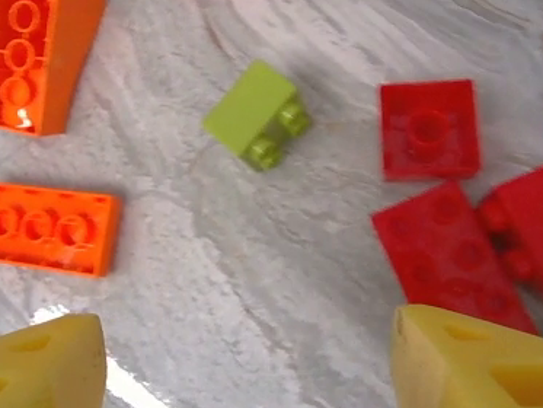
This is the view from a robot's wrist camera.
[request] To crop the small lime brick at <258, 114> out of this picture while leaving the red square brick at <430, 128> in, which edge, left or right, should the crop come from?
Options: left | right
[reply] left
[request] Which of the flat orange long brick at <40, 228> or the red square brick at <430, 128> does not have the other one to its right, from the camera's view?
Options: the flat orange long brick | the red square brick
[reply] the red square brick
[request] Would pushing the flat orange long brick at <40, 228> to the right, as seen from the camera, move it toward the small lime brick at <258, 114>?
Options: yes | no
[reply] yes
